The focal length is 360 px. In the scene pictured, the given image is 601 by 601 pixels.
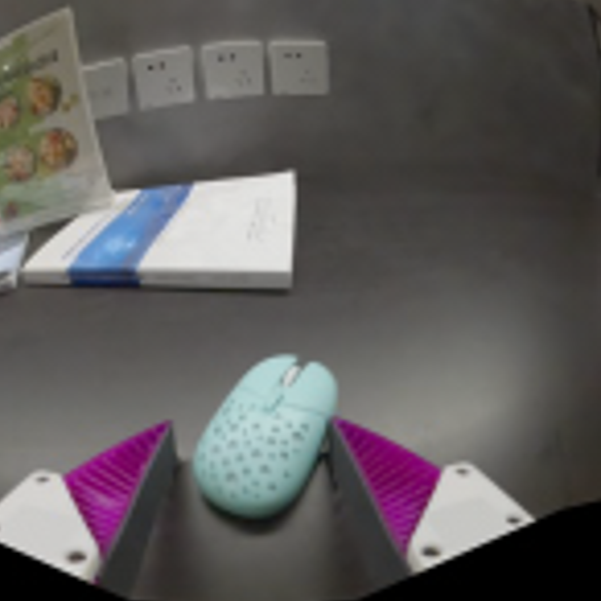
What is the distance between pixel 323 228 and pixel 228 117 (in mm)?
240

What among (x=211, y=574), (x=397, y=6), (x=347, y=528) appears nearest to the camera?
(x=211, y=574)

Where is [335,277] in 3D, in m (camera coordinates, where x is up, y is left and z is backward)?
(0.021, -0.033, -0.337)

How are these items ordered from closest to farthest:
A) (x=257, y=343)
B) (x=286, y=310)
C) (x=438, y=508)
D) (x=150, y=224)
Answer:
(x=438, y=508) → (x=257, y=343) → (x=286, y=310) → (x=150, y=224)

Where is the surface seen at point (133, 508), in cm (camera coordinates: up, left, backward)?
(-6.6, 4.9, -8.9)

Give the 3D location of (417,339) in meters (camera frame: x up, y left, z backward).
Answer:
(-0.030, -0.092, -0.268)

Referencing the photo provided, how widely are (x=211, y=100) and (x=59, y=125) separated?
227mm

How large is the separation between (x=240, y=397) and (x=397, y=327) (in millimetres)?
156

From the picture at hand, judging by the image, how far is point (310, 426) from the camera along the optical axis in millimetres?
161

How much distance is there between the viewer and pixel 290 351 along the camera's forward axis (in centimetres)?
25.7

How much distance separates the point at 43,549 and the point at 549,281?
456mm

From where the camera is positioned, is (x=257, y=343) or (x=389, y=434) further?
(x=257, y=343)

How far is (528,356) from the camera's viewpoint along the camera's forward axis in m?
0.248

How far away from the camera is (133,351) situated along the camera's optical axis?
250mm

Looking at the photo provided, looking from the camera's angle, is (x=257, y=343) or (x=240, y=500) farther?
(x=257, y=343)

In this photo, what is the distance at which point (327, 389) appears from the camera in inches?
7.22

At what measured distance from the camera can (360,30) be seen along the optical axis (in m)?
0.446

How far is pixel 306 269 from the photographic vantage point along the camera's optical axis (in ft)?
1.141

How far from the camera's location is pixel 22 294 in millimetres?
307

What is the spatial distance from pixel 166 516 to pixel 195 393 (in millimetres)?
88

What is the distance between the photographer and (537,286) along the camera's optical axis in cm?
32.9

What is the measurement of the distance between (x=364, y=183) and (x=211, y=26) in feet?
1.127

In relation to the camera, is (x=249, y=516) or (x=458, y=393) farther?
(x=458, y=393)
